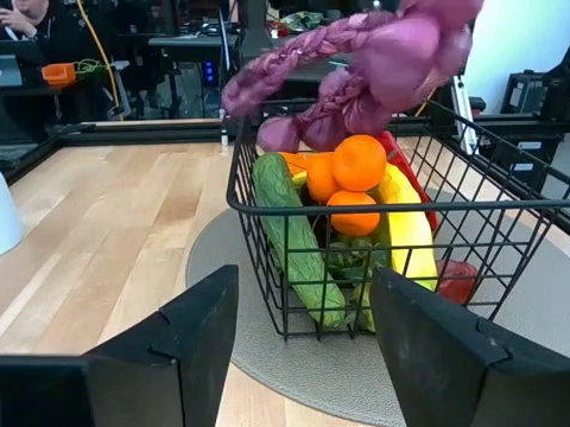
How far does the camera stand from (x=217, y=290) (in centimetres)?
8.5

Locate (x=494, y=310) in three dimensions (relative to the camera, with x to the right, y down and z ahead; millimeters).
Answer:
(172, 80, 319)

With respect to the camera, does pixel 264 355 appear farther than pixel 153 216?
No

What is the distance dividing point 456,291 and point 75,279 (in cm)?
33.3

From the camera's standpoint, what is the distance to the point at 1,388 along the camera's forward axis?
0.034 m

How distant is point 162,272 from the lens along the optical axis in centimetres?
36.8

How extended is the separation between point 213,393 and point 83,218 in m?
0.451

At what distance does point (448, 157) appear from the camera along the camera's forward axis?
2.095 feet

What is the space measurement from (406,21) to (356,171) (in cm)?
10.3

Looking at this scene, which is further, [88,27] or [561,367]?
[88,27]

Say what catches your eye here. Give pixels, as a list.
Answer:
- cucumber (291, 237)

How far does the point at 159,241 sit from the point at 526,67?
340.8 centimetres

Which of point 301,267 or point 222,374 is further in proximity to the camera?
point 301,267

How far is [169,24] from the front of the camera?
1136mm

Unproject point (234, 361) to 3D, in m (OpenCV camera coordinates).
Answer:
(-0.037, 0.107, 0.276)

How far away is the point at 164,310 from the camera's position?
74 millimetres

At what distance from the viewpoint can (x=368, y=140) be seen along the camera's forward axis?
291mm

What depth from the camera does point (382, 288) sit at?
96 mm
